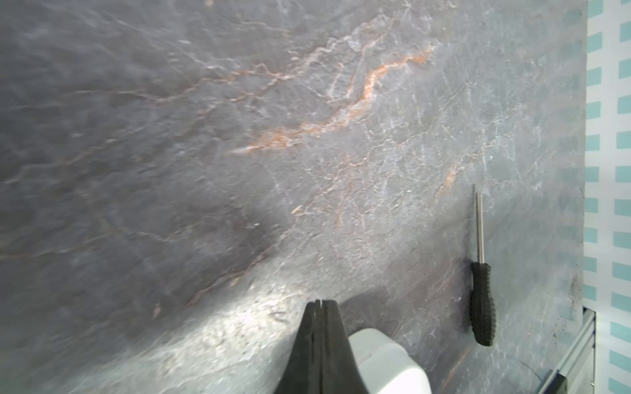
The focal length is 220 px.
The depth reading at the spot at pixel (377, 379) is 0.122 metres.
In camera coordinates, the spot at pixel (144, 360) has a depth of 0.096 metres.
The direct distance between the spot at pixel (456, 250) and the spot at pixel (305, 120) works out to 0.185 metres.
